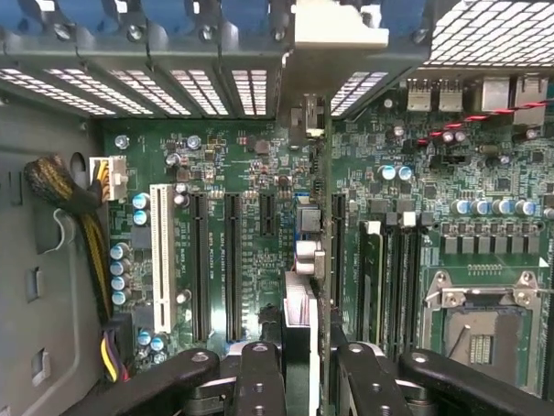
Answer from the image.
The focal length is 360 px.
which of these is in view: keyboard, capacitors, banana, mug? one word Capacitors
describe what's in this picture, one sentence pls A black gripper reaches into an open computer case, over a green motherboard with a card standing upright in the middle, expansion slots, capacitors and a CPU socket at the lower right.
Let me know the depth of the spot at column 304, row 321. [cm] roughly 12.0 cm
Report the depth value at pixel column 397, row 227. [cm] roughly 21.0 cm
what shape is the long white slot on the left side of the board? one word Rectangular
